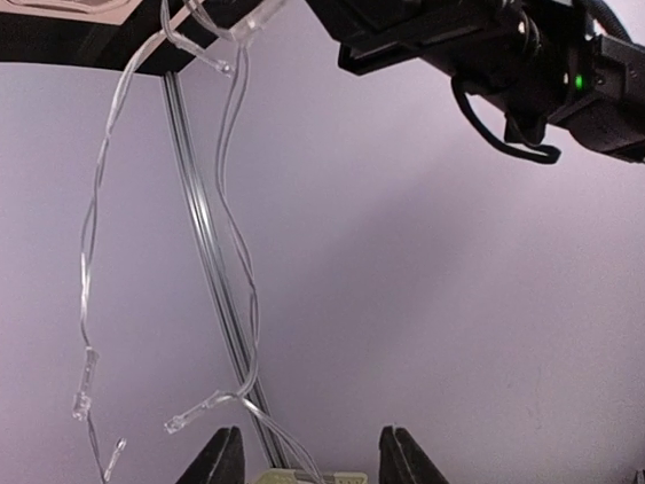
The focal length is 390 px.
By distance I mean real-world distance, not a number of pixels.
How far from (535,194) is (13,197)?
31.00 inches

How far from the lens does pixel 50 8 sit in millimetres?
1460

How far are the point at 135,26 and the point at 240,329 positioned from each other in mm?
2411

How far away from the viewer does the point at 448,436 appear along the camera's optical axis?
56.9cm

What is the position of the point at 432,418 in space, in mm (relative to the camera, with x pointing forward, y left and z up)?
(581, -182, -288)

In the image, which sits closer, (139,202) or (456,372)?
(456,372)

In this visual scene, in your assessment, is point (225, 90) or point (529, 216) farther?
point (225, 90)

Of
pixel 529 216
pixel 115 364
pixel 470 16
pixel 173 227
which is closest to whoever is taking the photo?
pixel 470 16

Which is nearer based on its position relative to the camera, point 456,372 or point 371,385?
point 456,372

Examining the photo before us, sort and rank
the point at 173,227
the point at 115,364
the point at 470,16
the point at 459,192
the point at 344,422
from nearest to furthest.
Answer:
the point at 470,16 < the point at 459,192 < the point at 115,364 < the point at 344,422 < the point at 173,227

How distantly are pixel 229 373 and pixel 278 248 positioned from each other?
1.003 feet

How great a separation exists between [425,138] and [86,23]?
2.88m

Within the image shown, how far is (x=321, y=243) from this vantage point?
0.66m

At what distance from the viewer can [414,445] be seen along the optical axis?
0.259 ft

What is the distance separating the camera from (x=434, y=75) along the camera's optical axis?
49.8 centimetres

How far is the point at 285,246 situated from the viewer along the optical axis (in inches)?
27.55

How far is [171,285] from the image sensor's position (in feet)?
2.40

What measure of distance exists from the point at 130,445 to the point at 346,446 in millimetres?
412

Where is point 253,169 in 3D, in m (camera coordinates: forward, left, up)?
(0.715, 0.128, 0.136)

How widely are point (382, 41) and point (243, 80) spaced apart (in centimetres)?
62.3

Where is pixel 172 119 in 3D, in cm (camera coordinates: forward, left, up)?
(80.0, 33.4, 27.4)

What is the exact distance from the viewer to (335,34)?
149 mm

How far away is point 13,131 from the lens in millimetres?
511
